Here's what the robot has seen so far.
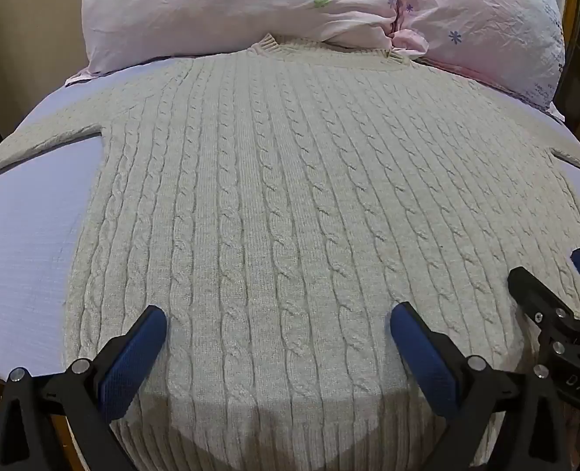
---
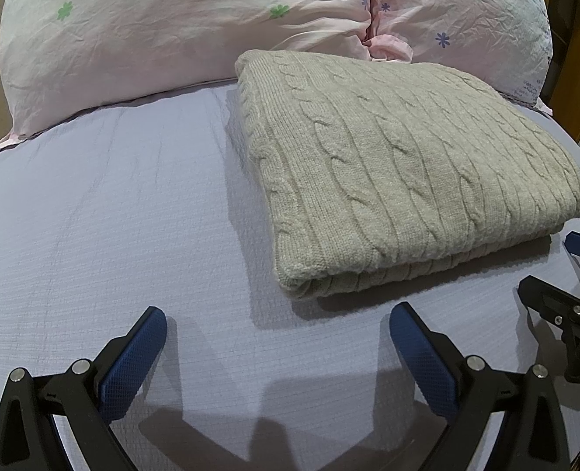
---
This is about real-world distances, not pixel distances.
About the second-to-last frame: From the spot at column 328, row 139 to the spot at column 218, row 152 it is seven centimetres.
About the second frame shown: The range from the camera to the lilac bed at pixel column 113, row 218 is thirteen centimetres.
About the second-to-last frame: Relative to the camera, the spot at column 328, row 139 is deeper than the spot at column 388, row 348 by seven centimetres.
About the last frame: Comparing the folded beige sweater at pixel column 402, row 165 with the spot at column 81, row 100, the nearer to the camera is the folded beige sweater at pixel column 402, row 165.
